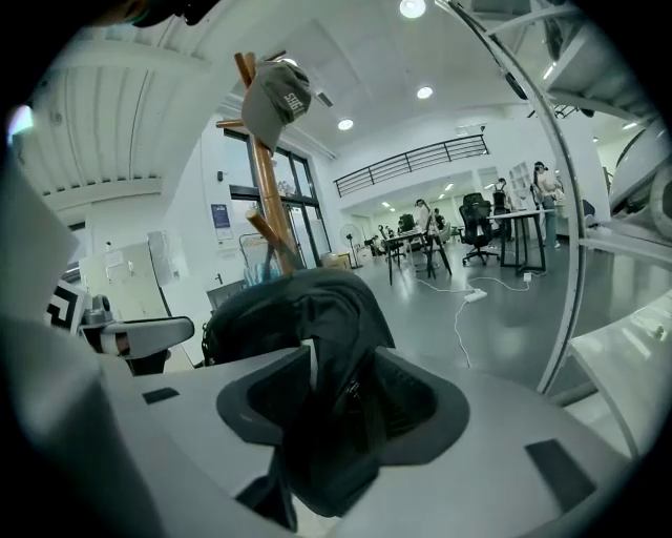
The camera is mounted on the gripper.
Q: Distance from the surface at [230, 184] to the surface at [438, 163]? (in meters) Answer in a sentence.
A: The 3D distance between the surface at [438, 163] and the surface at [230, 184] comes to 5.77 m.
Q: does the camera sit more than 0.46 m from the surface at [475, 339]
A: Yes.
Q: From where this photo was taken, how far away is the surface at [364, 142]? (in meters) Answer in a sentence.
A: The range from the camera to the surface at [364, 142] is 4.78 m.
Q: Give me the direct distance from the surface at [204, 172] to the surface at [429, 248]. (in meters) Answer in a sentence.
A: A string stretched from the surface at [204, 172] to the surface at [429, 248] would measure 4.05 m.
